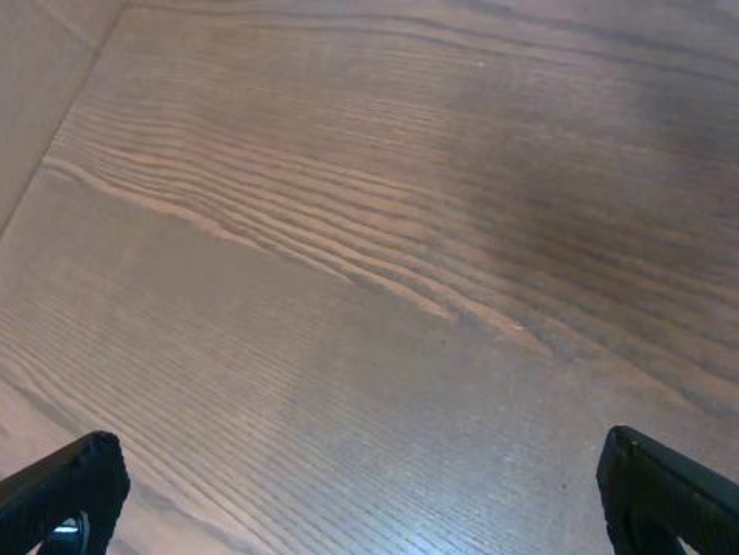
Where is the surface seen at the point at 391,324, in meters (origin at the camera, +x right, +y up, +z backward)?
(0.014, -0.031, -0.329)

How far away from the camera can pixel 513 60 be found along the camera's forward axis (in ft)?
1.159

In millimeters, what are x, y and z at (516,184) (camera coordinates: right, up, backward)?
(95, 60, -328)

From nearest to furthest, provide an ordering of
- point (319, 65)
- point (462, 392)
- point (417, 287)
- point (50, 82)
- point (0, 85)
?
point (462, 392), point (417, 287), point (319, 65), point (0, 85), point (50, 82)

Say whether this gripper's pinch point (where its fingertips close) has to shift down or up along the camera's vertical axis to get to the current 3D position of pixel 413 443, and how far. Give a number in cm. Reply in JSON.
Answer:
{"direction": "down", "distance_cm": 6.7}

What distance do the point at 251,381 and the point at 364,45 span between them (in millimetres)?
275

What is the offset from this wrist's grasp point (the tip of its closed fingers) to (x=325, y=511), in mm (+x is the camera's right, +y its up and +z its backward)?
(-23, -111, -214)

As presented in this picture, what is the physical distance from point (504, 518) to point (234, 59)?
16.38 inches

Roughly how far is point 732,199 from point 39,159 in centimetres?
58.3

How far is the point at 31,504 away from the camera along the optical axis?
68 mm

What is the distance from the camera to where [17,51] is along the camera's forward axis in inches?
17.65

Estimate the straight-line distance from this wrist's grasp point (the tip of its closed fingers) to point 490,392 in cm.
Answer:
22.0

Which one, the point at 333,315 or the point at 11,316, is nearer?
the point at 333,315

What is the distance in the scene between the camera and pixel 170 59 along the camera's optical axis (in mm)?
471

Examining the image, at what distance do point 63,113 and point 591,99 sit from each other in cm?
49.3

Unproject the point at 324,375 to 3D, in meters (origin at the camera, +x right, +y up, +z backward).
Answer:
(-0.031, -0.065, -0.334)

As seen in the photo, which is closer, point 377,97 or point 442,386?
point 442,386

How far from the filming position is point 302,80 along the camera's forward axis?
410 millimetres

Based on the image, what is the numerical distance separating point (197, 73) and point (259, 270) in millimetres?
213

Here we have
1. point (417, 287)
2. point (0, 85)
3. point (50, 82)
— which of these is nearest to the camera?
point (417, 287)

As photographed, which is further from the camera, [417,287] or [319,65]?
[319,65]

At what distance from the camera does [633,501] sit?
85 millimetres

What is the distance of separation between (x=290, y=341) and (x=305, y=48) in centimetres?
24.8

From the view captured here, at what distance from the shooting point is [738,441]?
10.05 inches

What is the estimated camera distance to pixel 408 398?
1.025 ft

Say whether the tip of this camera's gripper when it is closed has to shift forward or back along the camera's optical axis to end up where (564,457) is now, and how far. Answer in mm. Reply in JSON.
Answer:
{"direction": "forward", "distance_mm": 182}

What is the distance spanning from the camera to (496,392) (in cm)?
29.7
